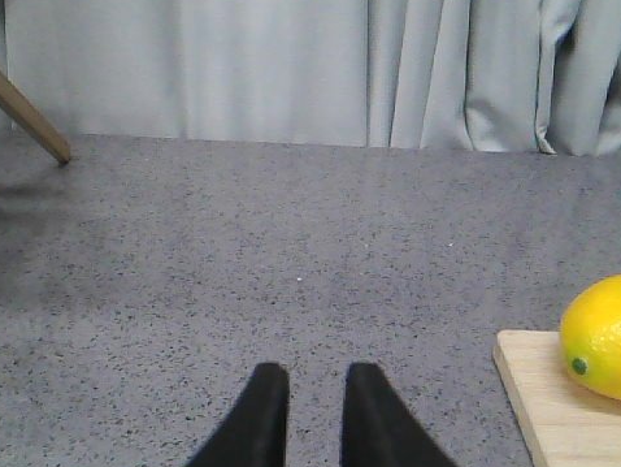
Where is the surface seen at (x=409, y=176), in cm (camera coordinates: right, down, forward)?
(10.0, -5.8, 64.2)

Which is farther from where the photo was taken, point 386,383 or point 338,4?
point 338,4

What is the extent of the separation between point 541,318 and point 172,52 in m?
0.435

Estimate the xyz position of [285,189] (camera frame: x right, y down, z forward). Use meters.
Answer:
(-0.024, -0.042, 0.608)

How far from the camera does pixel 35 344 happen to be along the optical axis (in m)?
0.412

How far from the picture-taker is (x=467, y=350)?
423mm

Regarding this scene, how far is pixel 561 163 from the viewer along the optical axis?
68.6cm

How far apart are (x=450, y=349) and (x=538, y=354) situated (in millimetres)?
56

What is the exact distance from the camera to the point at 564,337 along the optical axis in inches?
13.97

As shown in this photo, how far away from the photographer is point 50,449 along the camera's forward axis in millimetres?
344

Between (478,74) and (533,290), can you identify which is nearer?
(533,290)

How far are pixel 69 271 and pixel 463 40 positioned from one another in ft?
1.397

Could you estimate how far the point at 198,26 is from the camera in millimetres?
640

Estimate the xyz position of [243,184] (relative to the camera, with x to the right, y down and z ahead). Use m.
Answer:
(-0.064, -0.047, 0.612)

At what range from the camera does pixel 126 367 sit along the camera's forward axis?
15.65 inches

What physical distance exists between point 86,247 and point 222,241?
0.346 ft

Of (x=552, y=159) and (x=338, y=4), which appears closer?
(x=338, y=4)

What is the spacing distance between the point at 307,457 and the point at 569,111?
500mm

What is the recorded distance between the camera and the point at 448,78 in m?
0.653

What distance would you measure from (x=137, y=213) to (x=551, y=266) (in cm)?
34.9

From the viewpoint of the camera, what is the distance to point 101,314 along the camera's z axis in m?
0.439

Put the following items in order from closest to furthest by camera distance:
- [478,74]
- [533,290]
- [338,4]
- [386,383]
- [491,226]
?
[386,383] → [533,290] → [491,226] → [338,4] → [478,74]

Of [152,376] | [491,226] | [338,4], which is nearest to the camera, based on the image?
[152,376]
